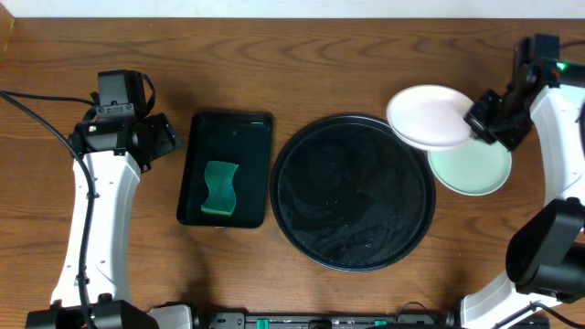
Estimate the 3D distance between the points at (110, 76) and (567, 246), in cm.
58.8
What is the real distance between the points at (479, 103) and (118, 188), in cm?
60.2
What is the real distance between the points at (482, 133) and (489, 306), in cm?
30.0
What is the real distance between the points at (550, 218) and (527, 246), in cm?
5.3
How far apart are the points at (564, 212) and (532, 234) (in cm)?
5.1
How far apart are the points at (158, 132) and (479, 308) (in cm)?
57.7
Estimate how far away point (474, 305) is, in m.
0.65
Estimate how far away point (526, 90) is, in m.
0.58
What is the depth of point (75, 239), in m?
0.43
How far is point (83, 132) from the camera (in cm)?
50.5
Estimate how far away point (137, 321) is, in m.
0.42
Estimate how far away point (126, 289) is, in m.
0.44
